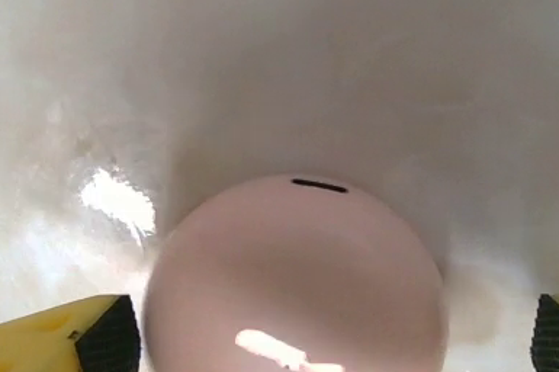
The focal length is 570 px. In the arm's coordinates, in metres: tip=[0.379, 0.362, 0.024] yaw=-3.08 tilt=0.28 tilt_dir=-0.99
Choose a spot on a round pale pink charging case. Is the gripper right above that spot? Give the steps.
Round pale pink charging case: at (296, 320)
Going straight down, the gripper lands at: (338, 323)
Error right in the image ≈ -0.005 m
Error up in the image ≈ 0.007 m
Image right, in the arm's axes = (cos(yaw), sin(yaw)) = (cos(-3.08), sin(-3.08)) = (-0.998, -0.062)
Image up, in the arm's axes = (-sin(yaw), cos(yaw)) = (0.062, -0.998)
Move = error right × image right + error up × image up = -0.005 × (-0.998, -0.062) + 0.007 × (0.062, -0.998) = (0.005, -0.007) m
Goal = tip + move = (0.379, 0.362) + (0.005, -0.007) = (0.384, 0.355) m
Distance to move = √(0.005² + (-0.007)²) = 0.009 m
Lined up (within 0.02 m)? 0.009 < 0.02, so yes
